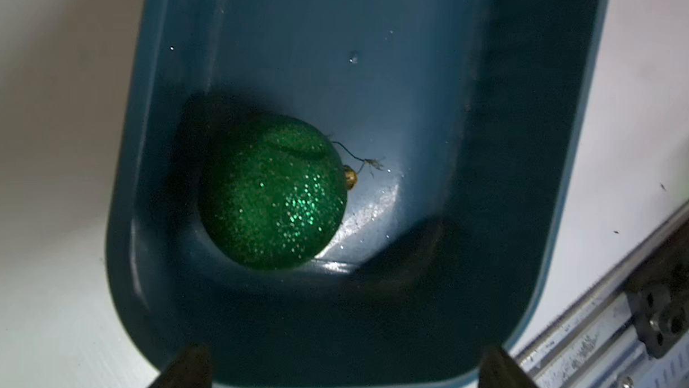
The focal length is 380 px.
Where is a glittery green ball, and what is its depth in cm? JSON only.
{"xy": [274, 182], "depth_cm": 13.3}
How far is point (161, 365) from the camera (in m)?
0.111
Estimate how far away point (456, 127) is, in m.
0.208
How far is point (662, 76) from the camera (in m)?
0.274
